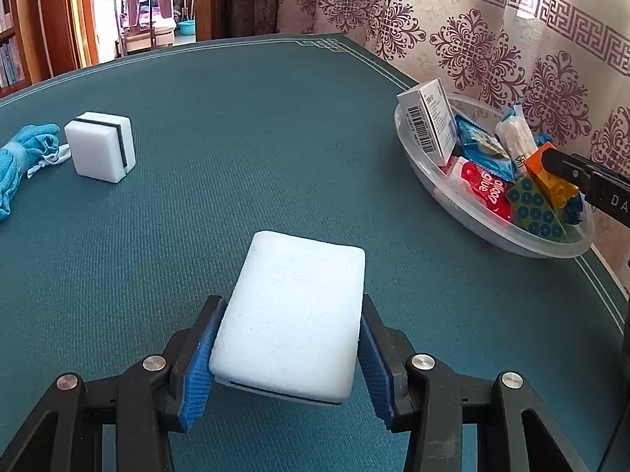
Operator: check: width of the white sponge block @ (287, 339) < 8 centimetres?
Robot: Yep.
Operator: The teal cloth @ (276, 133) is how far from the white sponge block @ (287, 339)? A rough figure will do.
Robot: 21 centimetres.
Operator: At what distance from the camera does the white sponge block @ (287, 339) appear? A rough figure will do.
Robot: 9 centimetres.
